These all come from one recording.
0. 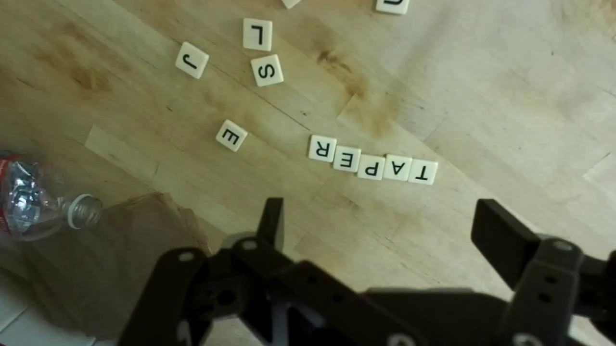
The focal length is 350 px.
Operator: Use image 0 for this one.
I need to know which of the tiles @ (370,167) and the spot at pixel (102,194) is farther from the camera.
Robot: the spot at pixel (102,194)
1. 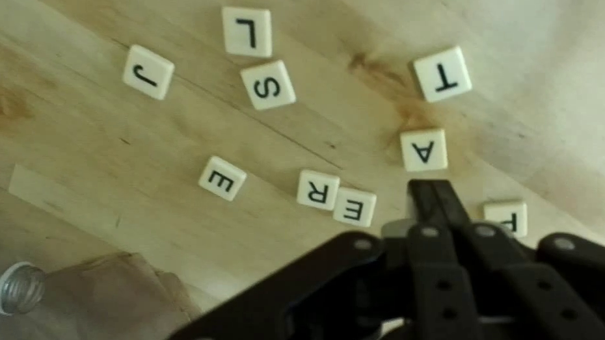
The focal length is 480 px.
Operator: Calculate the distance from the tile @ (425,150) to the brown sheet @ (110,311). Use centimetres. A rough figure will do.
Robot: 22 centimetres
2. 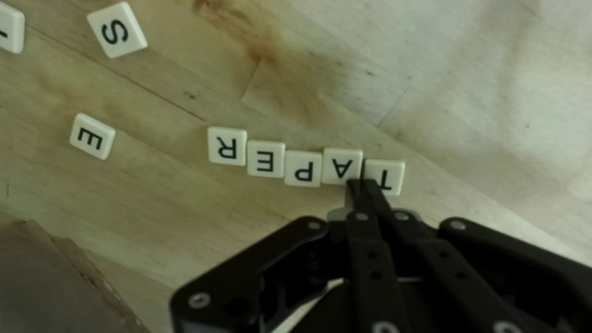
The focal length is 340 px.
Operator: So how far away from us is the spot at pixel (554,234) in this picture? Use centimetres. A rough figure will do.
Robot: 18 centimetres
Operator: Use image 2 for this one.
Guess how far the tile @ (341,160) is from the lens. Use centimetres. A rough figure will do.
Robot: 17 centimetres
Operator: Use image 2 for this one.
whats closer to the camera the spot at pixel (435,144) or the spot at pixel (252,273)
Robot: the spot at pixel (252,273)
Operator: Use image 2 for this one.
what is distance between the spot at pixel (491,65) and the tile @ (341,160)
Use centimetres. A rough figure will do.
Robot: 8 centimetres
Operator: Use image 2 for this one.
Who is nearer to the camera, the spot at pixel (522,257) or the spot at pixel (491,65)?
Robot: the spot at pixel (522,257)
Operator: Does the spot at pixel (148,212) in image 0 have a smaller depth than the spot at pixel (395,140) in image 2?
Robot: nope
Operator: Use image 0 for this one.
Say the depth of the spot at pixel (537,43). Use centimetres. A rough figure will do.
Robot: 22 centimetres
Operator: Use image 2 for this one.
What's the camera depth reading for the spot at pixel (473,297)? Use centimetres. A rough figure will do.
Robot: 8 centimetres
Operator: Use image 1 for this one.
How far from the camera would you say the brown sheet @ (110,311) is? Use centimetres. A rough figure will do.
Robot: 31 centimetres
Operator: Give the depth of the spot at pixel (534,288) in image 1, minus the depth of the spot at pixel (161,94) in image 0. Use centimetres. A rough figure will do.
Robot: -17 centimetres
